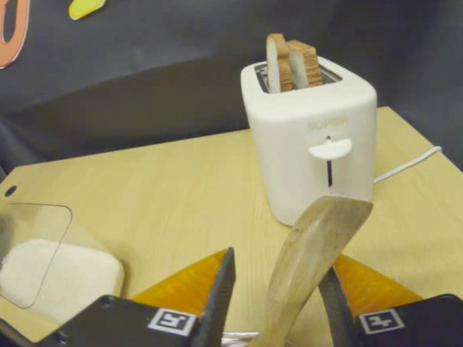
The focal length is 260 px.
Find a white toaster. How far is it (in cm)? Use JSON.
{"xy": [310, 122], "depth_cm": 21.1}
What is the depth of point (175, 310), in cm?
7.1
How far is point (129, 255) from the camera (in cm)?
26.3
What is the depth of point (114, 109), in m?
0.474
